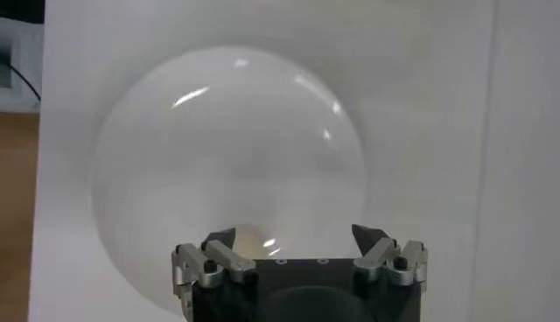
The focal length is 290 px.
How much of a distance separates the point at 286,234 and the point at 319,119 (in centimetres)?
15.3

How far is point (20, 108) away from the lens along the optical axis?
796mm

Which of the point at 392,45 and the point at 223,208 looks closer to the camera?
the point at 223,208

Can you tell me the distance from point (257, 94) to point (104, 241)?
23.6 cm

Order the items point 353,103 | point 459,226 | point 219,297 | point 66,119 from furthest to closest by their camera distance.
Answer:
point 459,226, point 353,103, point 66,119, point 219,297

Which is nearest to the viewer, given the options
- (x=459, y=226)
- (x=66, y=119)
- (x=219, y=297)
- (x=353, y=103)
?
(x=219, y=297)

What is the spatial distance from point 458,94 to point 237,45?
1.114ft

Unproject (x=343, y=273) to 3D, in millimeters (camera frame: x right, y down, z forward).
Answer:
(32, 57, 152)

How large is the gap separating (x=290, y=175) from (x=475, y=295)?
1.238ft

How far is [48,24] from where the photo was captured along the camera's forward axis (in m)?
0.300

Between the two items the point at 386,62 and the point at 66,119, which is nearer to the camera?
the point at 66,119

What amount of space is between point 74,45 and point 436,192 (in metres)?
0.504

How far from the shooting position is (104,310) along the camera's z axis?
0.326 meters

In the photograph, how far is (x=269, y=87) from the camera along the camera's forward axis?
349 millimetres

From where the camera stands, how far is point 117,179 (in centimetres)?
31.2

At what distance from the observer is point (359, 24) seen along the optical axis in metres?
0.393

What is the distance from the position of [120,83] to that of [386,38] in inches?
13.66

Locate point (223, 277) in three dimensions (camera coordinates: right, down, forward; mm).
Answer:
(-31, 58, 149)

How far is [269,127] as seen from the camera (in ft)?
1.177

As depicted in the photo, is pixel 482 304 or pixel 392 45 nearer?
pixel 392 45

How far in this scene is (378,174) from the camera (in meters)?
0.411

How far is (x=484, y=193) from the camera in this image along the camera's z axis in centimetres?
45.9

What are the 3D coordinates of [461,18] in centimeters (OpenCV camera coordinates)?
(27.1, -22.1, 43.7)
